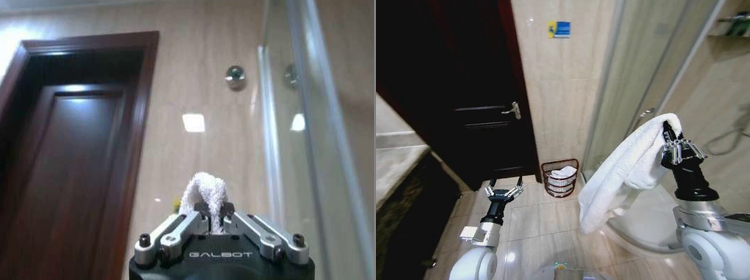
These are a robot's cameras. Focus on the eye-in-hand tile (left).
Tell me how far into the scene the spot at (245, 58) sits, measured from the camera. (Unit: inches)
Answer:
Approx. 43.6 inches
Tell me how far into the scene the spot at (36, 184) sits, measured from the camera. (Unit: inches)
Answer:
Approx. 45.1 inches
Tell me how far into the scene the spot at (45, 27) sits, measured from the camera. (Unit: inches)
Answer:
Approx. 56.7 inches
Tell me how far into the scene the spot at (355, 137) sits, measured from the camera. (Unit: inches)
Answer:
Approx. 34.4 inches
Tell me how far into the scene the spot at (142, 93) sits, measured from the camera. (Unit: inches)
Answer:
Approx. 43.5 inches
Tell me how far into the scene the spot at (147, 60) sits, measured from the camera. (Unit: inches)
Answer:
Approx. 46.4 inches
